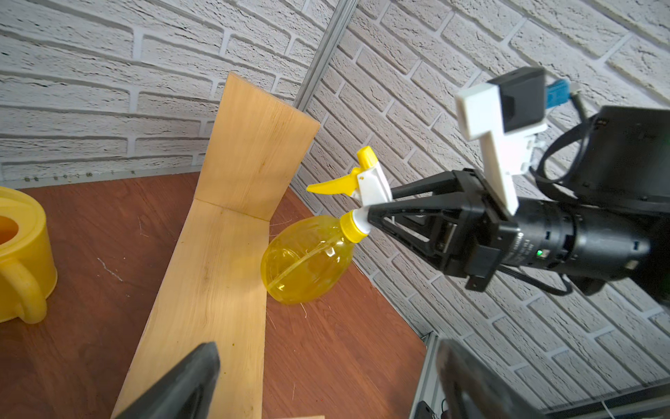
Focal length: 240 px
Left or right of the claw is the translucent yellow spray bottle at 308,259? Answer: left
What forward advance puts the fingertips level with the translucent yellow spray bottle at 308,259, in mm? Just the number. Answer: 143
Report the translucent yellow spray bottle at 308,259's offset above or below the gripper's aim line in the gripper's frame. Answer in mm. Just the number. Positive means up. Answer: -65
